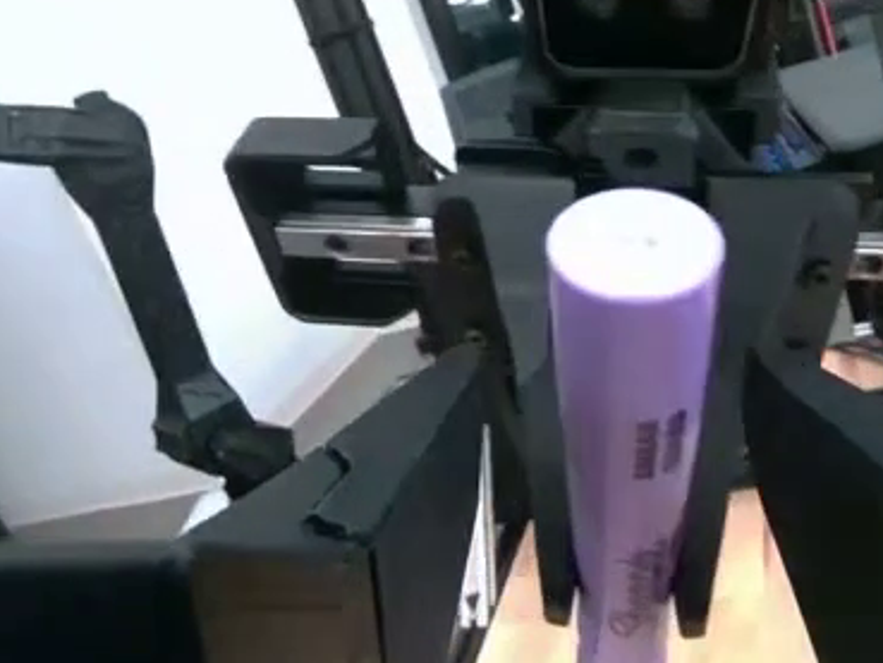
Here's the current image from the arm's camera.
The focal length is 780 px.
From the wrist camera view, how far is the lavender marker from the fingertips, in centimeters? A rough figure will do.
3
